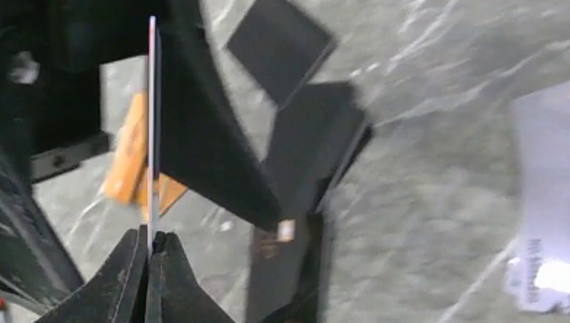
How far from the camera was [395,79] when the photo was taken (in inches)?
13.46

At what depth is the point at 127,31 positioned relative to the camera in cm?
25.7

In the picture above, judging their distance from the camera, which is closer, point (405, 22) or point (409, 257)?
point (409, 257)

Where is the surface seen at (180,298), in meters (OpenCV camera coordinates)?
(-0.016, 0.021, 0.096)

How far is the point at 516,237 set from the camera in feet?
0.925

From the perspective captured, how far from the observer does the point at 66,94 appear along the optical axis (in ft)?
0.844

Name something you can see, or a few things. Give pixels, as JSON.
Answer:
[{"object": "silver card", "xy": [152, 129]}]

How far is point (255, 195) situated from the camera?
0.253m

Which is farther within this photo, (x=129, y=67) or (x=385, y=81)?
(x=129, y=67)

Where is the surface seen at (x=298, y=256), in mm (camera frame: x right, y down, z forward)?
(6, 51, 349)

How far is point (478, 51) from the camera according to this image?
31.5 cm

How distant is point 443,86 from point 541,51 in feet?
0.148

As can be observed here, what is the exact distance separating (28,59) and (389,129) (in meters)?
0.184

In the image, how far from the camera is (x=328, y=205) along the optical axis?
34.9cm

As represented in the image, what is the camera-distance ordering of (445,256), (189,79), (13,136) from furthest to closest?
1. (445,256)
2. (189,79)
3. (13,136)

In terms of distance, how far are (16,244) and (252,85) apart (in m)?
0.248

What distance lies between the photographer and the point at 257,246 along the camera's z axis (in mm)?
369

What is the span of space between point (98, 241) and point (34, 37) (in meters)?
0.280
